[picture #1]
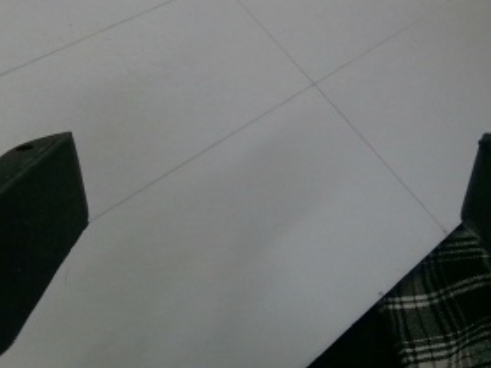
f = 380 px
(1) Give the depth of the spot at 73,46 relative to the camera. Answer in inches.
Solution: 8.1 inches
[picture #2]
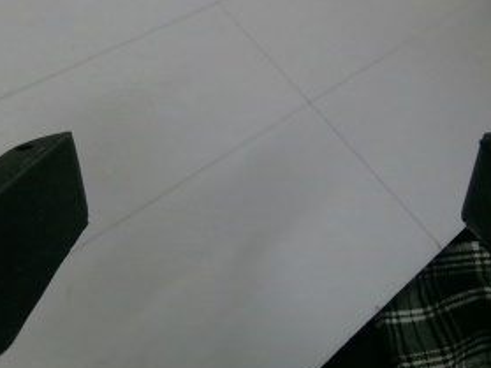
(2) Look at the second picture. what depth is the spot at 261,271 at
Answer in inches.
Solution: 7.2 inches
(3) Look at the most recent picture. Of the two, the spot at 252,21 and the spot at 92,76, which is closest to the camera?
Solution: The spot at 92,76
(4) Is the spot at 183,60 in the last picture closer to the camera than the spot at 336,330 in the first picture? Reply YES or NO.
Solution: NO
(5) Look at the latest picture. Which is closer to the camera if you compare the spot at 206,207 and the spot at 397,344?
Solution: The spot at 206,207
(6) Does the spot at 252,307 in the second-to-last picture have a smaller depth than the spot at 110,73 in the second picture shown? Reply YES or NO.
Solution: YES
